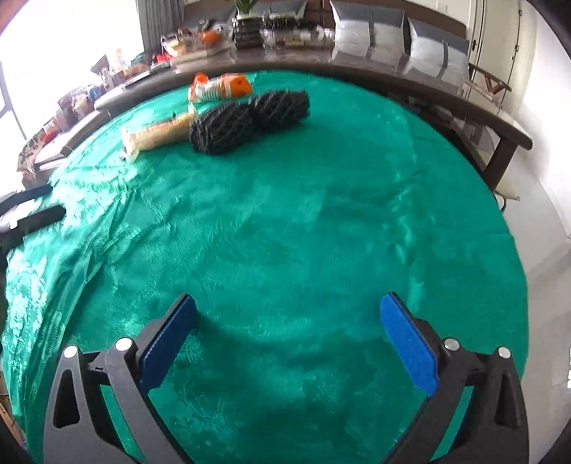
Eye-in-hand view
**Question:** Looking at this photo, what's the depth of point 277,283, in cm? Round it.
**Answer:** 12 cm

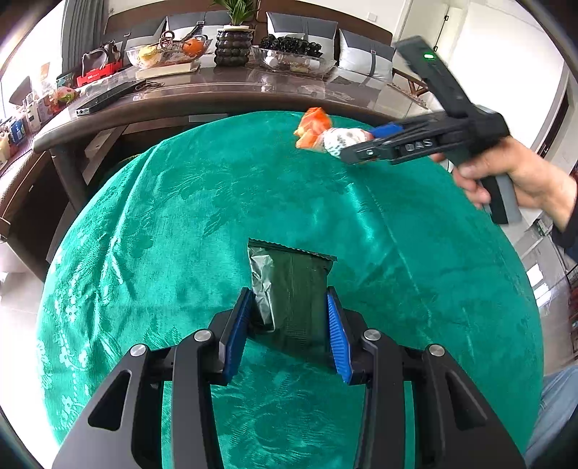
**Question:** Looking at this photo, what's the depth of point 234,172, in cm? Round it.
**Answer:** 21 cm

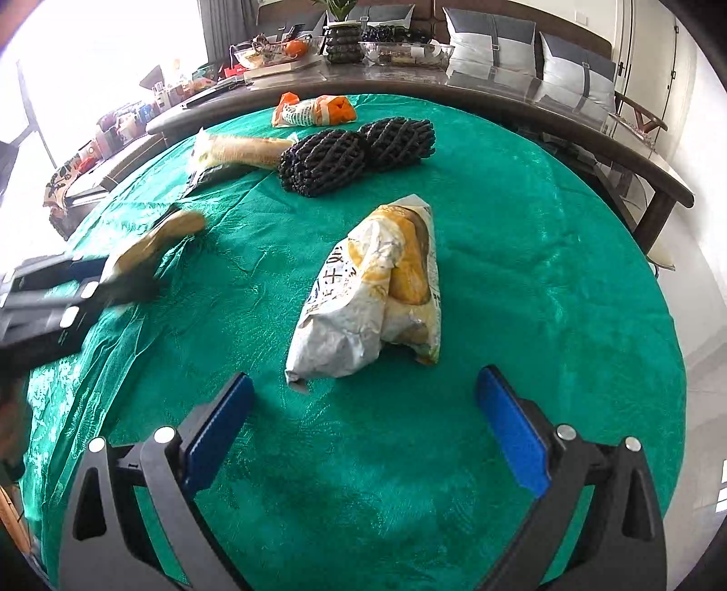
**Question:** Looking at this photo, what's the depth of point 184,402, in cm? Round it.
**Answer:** 11 cm

